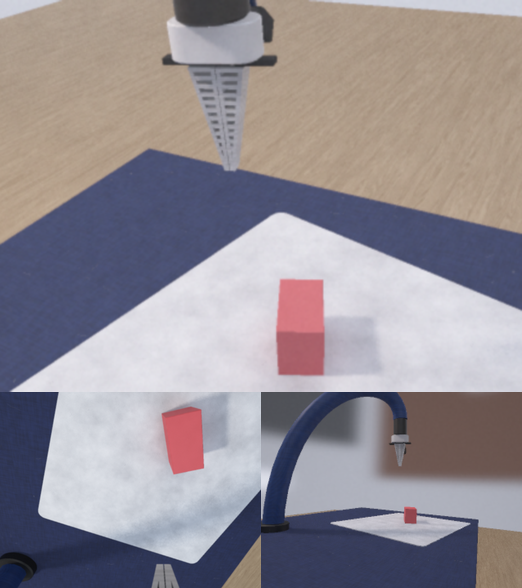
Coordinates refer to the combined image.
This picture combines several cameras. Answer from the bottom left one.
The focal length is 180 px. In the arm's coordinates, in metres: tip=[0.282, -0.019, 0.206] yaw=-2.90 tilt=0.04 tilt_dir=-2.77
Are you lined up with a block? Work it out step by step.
Block: pixel (184, 439)
Spot straight below the gripper: (150, 459)
Offset right in the picture ≈ 0.044 m
Offset up in the picture ≈ 0.049 m
Picture right, in the arm's axes = (cos(yaw), sin(yaw)) = (cos(-2.90), sin(-2.90)) = (-0.971, -0.239)
Picture up, in the arm's axes = (-sin(yaw), cos(yaw)) = (0.239, -0.971)
Move = offset right × picture right + offset up × picture up = 0.044 × (-0.971, -0.239) + 0.049 × (0.239, -0.971) = (-0.031, -0.058) m
New position = tip + move = (0.282, -0.019) + (-0.031, -0.058) = (0.251, -0.077) m
Length of the move = √((-0.031)² + (-0.058)²) = 0.066 m
Lined up (within 0.02 m)? 0.066 ≥ 0.02, so no
